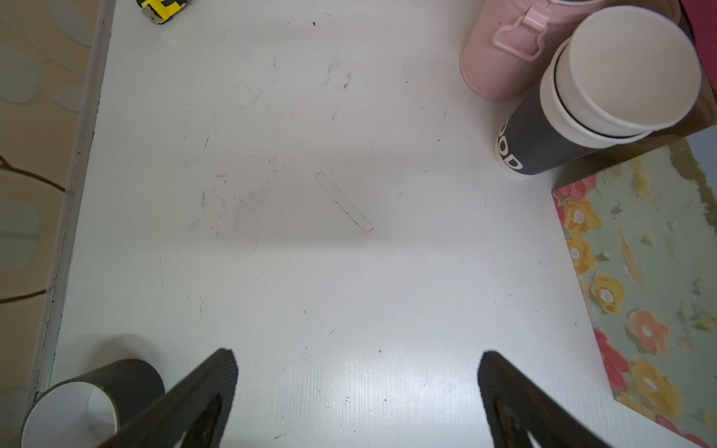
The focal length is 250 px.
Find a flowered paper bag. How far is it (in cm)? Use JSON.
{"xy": [640, 291], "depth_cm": 21.1}
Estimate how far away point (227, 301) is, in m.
0.28
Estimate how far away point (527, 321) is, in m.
0.27
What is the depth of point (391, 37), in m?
0.32
